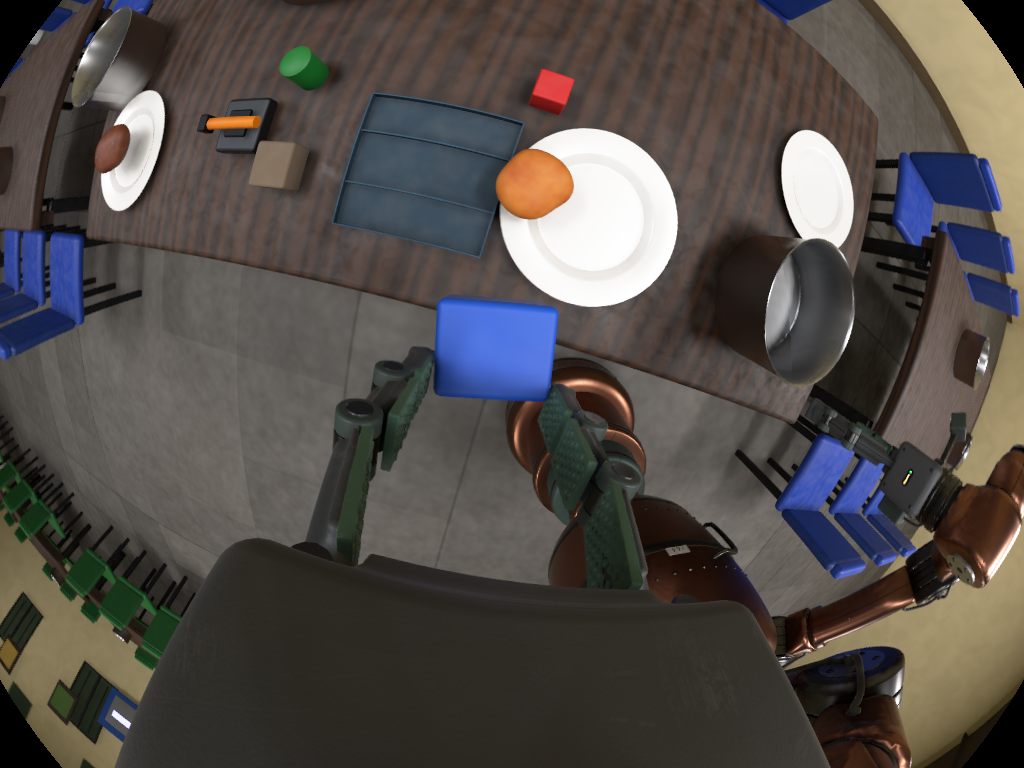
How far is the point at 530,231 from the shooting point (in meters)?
0.487

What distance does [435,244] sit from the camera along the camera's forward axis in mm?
488

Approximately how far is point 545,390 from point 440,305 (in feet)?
0.221

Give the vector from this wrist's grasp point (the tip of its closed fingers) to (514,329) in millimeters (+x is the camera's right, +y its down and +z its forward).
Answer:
(12, -36, 1)

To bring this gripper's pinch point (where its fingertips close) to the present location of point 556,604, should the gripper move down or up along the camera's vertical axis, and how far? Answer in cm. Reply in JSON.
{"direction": "down", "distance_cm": 2.4}

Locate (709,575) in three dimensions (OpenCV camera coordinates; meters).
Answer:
(0.329, 0.319, 0.471)

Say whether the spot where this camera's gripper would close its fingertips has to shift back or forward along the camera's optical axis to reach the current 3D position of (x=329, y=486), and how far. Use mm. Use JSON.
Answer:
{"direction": "back", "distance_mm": 89}

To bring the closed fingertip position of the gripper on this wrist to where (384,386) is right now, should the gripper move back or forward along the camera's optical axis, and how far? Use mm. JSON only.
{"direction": "back", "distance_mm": 40}

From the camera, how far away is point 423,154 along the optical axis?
439 mm

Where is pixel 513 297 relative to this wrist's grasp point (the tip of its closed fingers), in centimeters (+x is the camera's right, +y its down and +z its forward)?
(1.3, -14.2, 36.8)

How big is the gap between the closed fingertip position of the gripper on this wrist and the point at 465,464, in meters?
1.488

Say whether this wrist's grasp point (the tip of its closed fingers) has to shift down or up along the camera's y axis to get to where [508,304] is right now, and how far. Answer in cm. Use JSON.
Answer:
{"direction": "up", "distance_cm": 4.7}

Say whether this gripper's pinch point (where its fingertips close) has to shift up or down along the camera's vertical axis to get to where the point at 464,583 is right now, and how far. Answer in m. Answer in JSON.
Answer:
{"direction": "down", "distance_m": 0.021}

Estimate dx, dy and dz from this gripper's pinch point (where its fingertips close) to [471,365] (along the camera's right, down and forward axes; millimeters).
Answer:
(-9, -18, 4)

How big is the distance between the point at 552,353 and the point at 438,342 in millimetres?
56

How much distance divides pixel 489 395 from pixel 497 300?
0.157 feet

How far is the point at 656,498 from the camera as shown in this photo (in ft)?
2.403

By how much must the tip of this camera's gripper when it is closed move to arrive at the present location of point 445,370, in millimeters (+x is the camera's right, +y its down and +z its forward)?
(-21, -16, 3)

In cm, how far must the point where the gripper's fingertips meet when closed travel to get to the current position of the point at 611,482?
7.6

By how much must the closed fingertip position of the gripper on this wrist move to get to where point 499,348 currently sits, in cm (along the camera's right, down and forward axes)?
(0.5, -2.7, 0.3)
